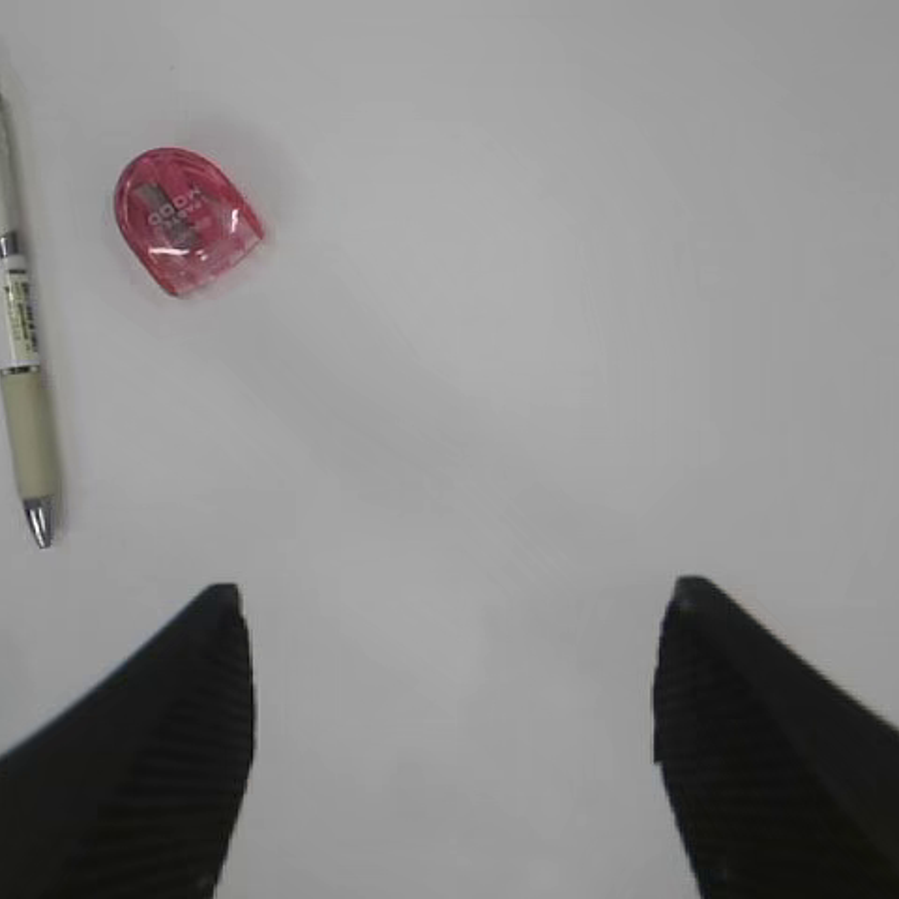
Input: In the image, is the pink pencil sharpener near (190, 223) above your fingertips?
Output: yes
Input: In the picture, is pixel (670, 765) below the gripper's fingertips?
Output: yes
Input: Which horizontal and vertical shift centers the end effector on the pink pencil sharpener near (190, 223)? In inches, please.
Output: left by 3.0 inches / up by 0.4 inches
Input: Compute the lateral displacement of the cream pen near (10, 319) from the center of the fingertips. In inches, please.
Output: left by 5.1 inches
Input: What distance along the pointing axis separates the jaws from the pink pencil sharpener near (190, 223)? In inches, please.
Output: 7.2 inches
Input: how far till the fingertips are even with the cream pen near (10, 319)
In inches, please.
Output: 6.6 inches
